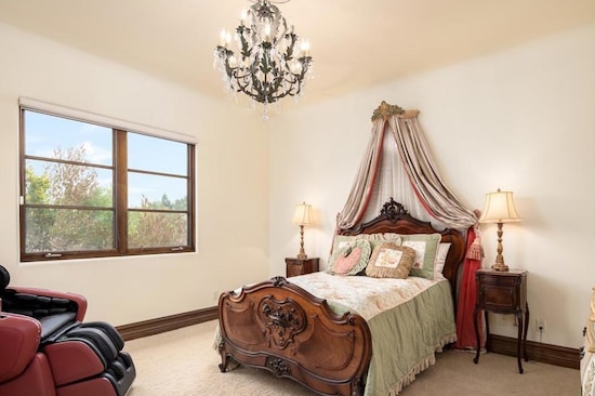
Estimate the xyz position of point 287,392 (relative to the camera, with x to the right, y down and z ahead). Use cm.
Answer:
(-7, 143, 262)

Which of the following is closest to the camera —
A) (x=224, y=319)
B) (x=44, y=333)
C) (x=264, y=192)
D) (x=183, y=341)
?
(x=44, y=333)

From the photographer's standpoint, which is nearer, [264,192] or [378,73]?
[378,73]

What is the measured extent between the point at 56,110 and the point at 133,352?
2.42 meters

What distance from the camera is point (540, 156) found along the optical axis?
3.27 m

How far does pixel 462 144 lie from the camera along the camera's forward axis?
3.77 metres

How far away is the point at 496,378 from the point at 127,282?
3.65m

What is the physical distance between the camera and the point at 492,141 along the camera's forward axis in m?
3.56

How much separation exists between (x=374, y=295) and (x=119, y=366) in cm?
189

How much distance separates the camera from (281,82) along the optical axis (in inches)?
100

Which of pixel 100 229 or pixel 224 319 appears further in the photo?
pixel 100 229

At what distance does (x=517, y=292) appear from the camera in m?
2.97

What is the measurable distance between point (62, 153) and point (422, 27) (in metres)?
3.60

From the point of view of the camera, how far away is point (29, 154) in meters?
3.46

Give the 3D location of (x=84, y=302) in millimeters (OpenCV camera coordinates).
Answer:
(-1741, 860, 3011)

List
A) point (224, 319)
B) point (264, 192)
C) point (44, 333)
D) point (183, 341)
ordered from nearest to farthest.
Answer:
point (44, 333) < point (224, 319) < point (183, 341) < point (264, 192)

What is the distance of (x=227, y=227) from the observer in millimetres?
5010

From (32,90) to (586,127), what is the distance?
4962mm

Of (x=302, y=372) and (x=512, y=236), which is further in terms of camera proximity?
(x=512, y=236)

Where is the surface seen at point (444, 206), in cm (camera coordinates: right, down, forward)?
(152, 9, 367)

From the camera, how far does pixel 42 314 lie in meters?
2.86

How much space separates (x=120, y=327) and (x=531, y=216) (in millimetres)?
4260

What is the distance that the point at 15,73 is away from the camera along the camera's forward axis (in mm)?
3333
